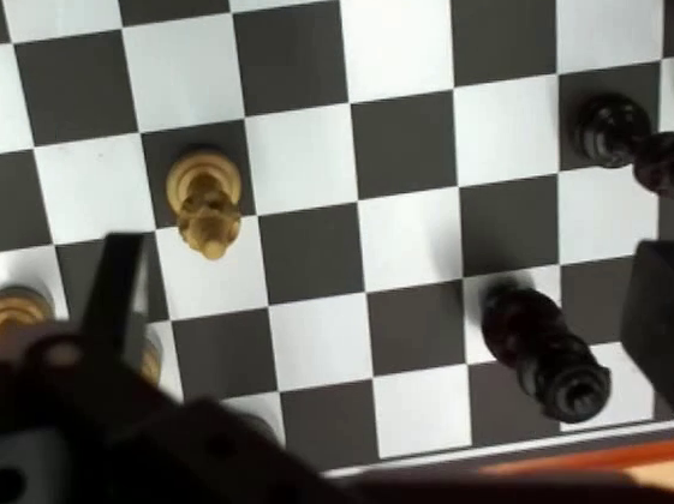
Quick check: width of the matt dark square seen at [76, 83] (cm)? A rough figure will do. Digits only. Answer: 4
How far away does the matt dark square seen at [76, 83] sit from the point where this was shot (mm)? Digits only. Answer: 323
